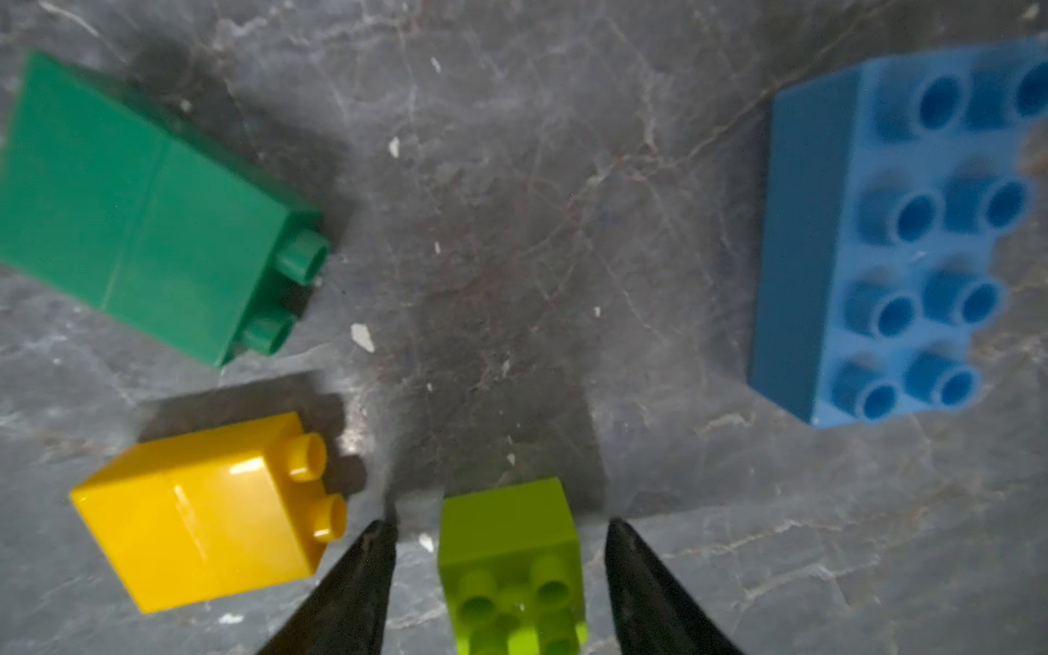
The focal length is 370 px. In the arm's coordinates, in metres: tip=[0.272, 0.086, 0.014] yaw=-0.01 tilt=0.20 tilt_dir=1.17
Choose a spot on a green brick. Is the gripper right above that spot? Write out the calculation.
Green brick: at (141, 209)
Going straight down, the gripper lands at: (506, 537)
Error right in the image ≈ -0.061 m
Error up in the image ≈ 0.075 m
Image right, in the arm's axes = (cos(yaw), sin(yaw)) = (cos(-0.01), sin(-0.01)) = (1.000, -0.010)
Image up, in the arm's axes = (-sin(yaw), cos(yaw)) = (0.010, 1.000)
Move = error right × image right + error up × image up = -0.061 × (1.000, -0.010) + 0.075 × (0.010, 1.000) = (-0.060, 0.076) m
New position = tip + move = (0.272, 0.086) + (-0.060, 0.076) = (0.212, 0.162) m
Distance to move = √((-0.060)² + 0.076²) = 0.097 m
Lined up (within 0.02 m)? 0.097 ≥ 0.02, so no
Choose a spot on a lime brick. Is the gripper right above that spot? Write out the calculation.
Lime brick: at (511, 544)
Going straight down, the gripper lands at: (506, 537)
Error right in the image ≈ 0.000 m
Error up in the image ≈ 0.009 m
Image right, in the arm's axes = (cos(yaw), sin(yaw)) = (cos(-0.01), sin(-0.01)) = (1.000, -0.010)
Image up, in the arm's axes = (-sin(yaw), cos(yaw)) = (0.010, 1.000)
Move = error right × image right + error up × image up = 0.000 × (1.000, -0.010) + 0.009 × (0.010, 1.000) = (0.000, 0.009) m
New position = tip + move = (0.272, 0.086) + (0.000, 0.009) = (0.272, 0.095) m
Distance to move = √(0.000² + 0.009²) = 0.009 m
Lined up (within 0.02 m)? 0.009 < 0.02, so yes
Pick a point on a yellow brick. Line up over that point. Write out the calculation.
Yellow brick: at (209, 510)
Going straight down, the gripper lands at: (506, 537)
Error right in the image ≈ -0.062 m
Error up in the image ≈ 0.020 m
Image right, in the arm's axes = (cos(yaw), sin(yaw)) = (cos(-0.01), sin(-0.01)) = (1.000, -0.010)
Image up, in the arm's axes = (-sin(yaw), cos(yaw)) = (0.010, 1.000)
Move = error right × image right + error up × image up = -0.062 × (1.000, -0.010) + 0.020 × (0.010, 1.000) = (-0.062, 0.021) m
New position = tip + move = (0.272, 0.086) + (-0.062, 0.021) = (0.210, 0.107) m
Distance to move = √((-0.062)² + 0.021²) = 0.065 m
Lined up already (within 0.02 m)? 0.065 ≥ 0.02, so no
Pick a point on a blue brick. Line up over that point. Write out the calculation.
Blue brick: at (885, 238)
Going straight down, the gripper lands at: (506, 537)
Error right in the image ≈ 0.062 m
Error up in the image ≈ 0.072 m
Image right, in the arm's axes = (cos(yaw), sin(yaw)) = (cos(-0.01), sin(-0.01)) = (1.000, -0.010)
Image up, in the arm's axes = (-sin(yaw), cos(yaw)) = (0.010, 1.000)
Move = error right × image right + error up × image up = 0.062 × (1.000, -0.010) + 0.072 × (0.010, 1.000) = (0.063, 0.071) m
New position = tip + move = (0.272, 0.086) + (0.063, 0.071) = (0.335, 0.157) m
Distance to move = √(0.063² + 0.071²) = 0.095 m
Lined up already (within 0.02 m)? 0.095 ≥ 0.02, so no
